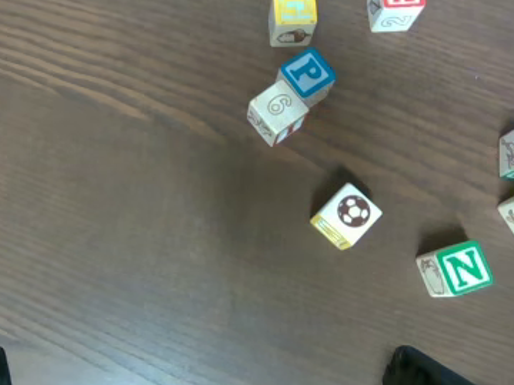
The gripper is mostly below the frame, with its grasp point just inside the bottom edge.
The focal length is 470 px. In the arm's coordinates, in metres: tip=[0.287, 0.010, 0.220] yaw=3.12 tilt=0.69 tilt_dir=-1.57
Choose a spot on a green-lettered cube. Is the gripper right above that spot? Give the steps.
Green-lettered cube: at (454, 268)
Going straight down, the gripper lands at: (195, 335)
Offset right in the picture ≈ 0.163 m
Offset up in the picture ≈ 0.044 m
Picture right, in the arm's axes = (cos(yaw), sin(yaw)) = (cos(3.12), sin(3.12)) = (-1.000, 0.022)
Picture up, in the arm's axes = (-sin(yaw), cos(yaw)) = (-0.022, -1.000)
Move = offset right × picture right + offset up × picture up = 0.163 × (-1.000, 0.022) + 0.044 × (-0.022, -1.000) = (-0.164, -0.040) m
New position = tip + move = (0.287, 0.010) + (-0.164, -0.040) = (0.123, -0.030) m
Length of the move = √((-0.164)² + (-0.040)²) = 0.169 m
Lined up (within 0.02 m)? 0.169 ≥ 0.02, so no
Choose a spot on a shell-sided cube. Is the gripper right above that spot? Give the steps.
Shell-sided cube: at (293, 9)
Going straight down, the gripper lands at: (195, 335)
Offset right in the picture ≈ 0.068 m
Offset up in the picture ≈ 0.229 m
Picture right, in the arm's axes = (cos(yaw), sin(yaw)) = (cos(3.12), sin(3.12)) = (-1.000, 0.022)
Picture up, in the arm's axes = (-sin(yaw), cos(yaw)) = (-0.022, -1.000)
Move = offset right × picture right + offset up × picture up = 0.068 × (-1.000, 0.022) + 0.229 × (-0.022, -1.000) = (-0.073, -0.228) m
New position = tip + move = (0.287, 0.010) + (-0.073, -0.228) = (0.214, -0.218) m
Length of the move = √((-0.073)² + (-0.228)²) = 0.239 m
Lined up (within 0.02 m)? 0.239 ≥ 0.02, so no
